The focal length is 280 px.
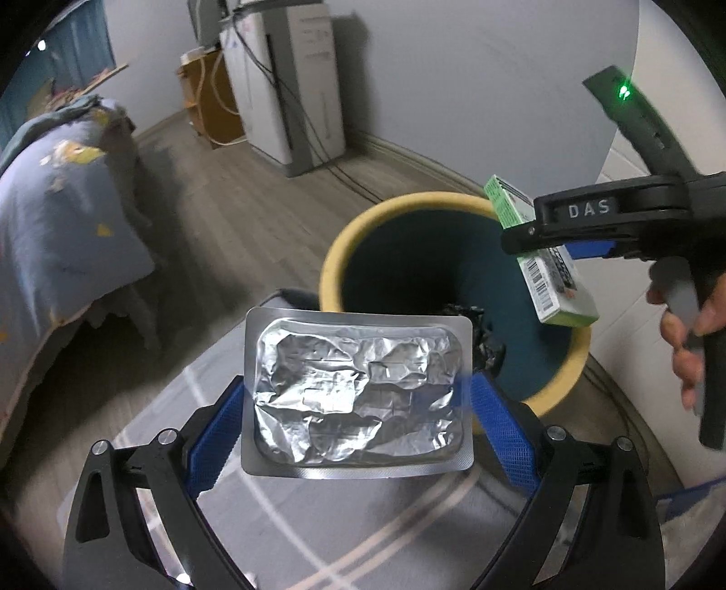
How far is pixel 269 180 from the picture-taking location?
32.98 inches

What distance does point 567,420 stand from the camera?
372 millimetres

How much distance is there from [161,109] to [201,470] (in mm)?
3153

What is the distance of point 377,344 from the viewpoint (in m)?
0.106

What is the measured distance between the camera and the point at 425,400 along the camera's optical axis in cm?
10.1

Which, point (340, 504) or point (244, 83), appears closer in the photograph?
point (340, 504)

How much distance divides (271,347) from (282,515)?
161 millimetres

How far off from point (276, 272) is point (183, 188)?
2.412ft

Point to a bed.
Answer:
(59,213)

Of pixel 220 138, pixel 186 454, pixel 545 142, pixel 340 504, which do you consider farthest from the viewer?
pixel 220 138

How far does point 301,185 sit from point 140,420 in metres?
0.764

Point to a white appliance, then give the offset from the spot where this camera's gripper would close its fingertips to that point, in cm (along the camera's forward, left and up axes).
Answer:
(291, 91), offset (47.8, 20.5, 62.4)

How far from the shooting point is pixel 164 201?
2.830ft

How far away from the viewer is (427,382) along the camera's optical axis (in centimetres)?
10.3

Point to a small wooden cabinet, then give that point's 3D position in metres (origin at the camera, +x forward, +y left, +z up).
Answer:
[213,105], at (0.922, 0.697, 0.906)

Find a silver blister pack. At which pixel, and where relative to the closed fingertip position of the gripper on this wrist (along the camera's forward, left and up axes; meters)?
(359, 390), offset (-0.031, 0.001, 0.001)

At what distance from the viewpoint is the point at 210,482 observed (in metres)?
0.064

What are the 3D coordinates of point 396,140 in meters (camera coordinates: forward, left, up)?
(0.755, -0.102, 0.489)

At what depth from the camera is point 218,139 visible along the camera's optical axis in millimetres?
1072

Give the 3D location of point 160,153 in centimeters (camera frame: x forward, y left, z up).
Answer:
(127.1, 132.4, 95.7)

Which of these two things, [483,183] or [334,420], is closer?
[334,420]
